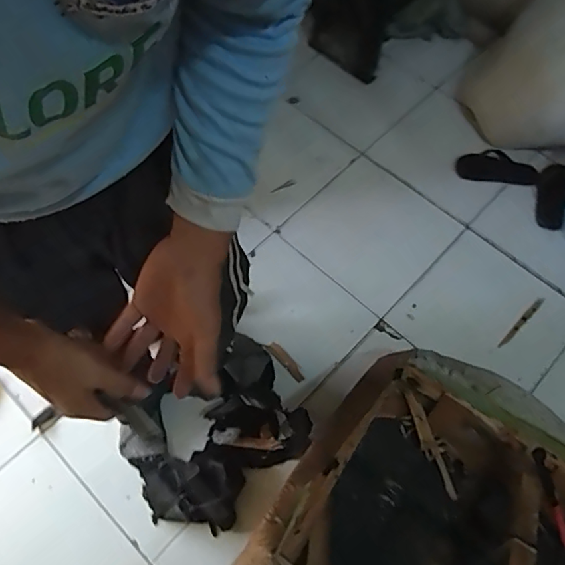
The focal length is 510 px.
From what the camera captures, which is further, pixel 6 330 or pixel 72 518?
pixel 72 518

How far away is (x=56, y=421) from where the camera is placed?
1.188 metres

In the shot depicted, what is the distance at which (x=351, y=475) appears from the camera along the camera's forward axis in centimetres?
101.0

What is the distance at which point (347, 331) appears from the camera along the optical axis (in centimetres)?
132.6

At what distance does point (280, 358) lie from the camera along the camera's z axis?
1.284 meters

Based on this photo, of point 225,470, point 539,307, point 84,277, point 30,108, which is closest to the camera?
point 30,108

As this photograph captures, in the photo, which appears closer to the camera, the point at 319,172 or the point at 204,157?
the point at 204,157

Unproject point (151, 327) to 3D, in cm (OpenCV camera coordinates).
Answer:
(-14.1, 4.8, 55.2)

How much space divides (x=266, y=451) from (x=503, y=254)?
0.828 m

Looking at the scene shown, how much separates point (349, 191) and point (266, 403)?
67.4 cm

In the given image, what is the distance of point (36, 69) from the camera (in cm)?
25.2

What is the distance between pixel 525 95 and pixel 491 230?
15.81 inches

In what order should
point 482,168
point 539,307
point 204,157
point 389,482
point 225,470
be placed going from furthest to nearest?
point 482,168 → point 539,307 → point 225,470 → point 389,482 → point 204,157

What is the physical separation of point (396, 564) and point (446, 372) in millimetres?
426

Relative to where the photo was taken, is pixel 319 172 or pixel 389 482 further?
pixel 319 172

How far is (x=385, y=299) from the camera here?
4.472 feet

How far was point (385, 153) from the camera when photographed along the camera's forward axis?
1558 mm

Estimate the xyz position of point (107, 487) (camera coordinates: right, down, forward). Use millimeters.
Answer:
(-388, 454, 1137)

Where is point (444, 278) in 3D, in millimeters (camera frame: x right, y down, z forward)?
(438, -12, 1389)

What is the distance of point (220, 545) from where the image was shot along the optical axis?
1.091 metres

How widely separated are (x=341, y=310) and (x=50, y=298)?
33.00 inches

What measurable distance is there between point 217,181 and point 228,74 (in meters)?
0.088

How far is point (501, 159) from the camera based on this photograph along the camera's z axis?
152.1 cm
